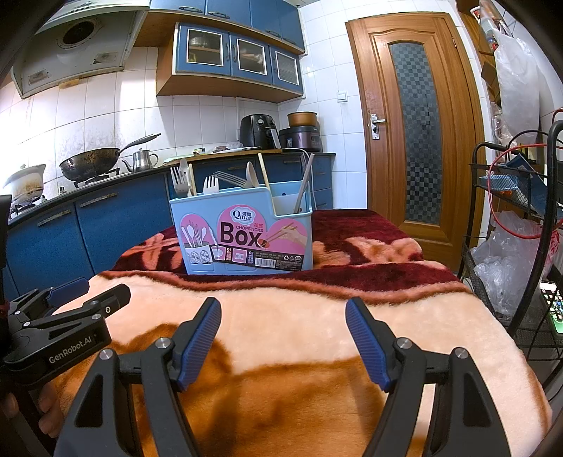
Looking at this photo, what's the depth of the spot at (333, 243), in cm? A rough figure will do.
35 cm
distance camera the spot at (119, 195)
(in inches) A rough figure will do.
23 in
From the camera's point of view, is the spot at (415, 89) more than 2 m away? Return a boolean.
false
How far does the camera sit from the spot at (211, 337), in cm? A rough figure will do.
10 cm
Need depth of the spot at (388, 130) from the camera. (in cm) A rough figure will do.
112 cm
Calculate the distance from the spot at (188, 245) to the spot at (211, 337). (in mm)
210 mm
